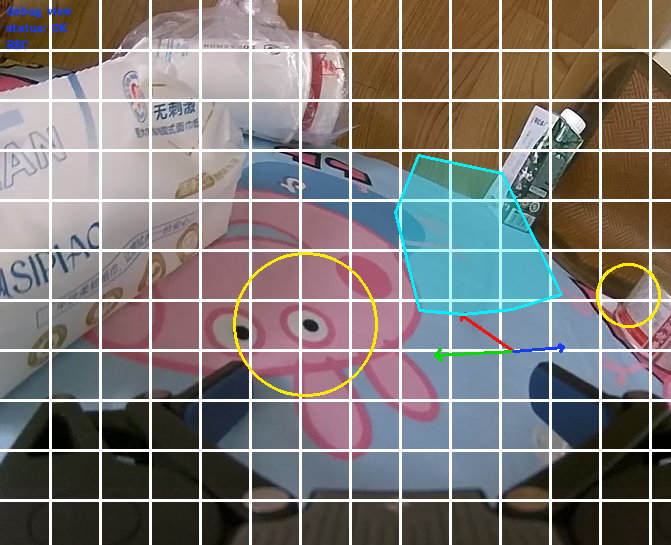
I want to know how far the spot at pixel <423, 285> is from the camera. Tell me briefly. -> Roughly 9.6 inches.
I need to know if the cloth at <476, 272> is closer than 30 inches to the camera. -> Yep
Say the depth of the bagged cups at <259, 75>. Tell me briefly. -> Close to 10.8 inches.
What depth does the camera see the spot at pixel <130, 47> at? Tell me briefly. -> 9.8 inches from the camera.
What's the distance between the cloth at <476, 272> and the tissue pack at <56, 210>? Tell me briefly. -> I get 9.7 inches.
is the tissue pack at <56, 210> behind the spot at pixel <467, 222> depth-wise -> Nope
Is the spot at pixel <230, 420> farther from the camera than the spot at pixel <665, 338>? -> Nope
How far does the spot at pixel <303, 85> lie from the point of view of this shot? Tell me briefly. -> I'd say 11.4 inches.
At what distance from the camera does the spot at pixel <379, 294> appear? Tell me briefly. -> Maybe 8.8 inches.
